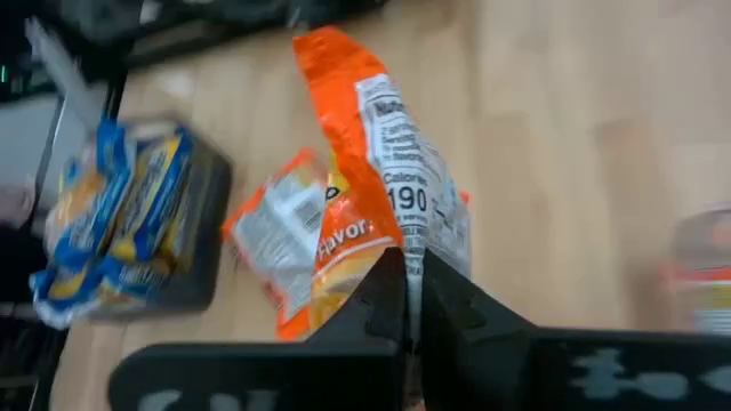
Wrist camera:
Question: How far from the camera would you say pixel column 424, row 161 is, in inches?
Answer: 4.5

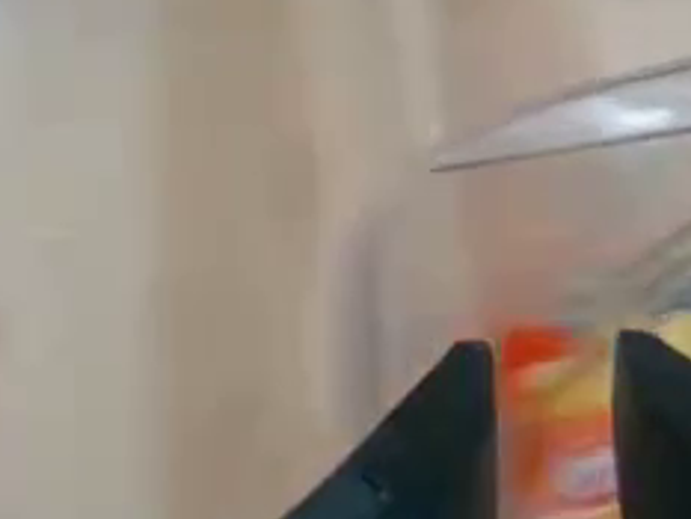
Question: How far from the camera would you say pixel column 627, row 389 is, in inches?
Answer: 3.7

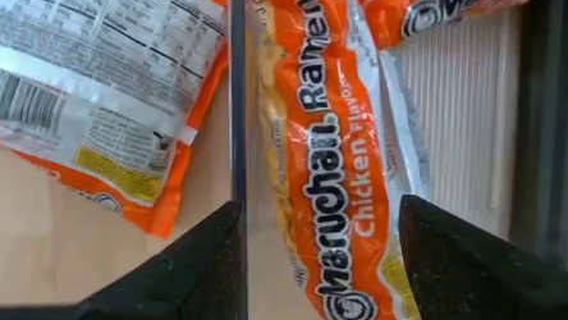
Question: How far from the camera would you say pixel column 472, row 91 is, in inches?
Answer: 8.3

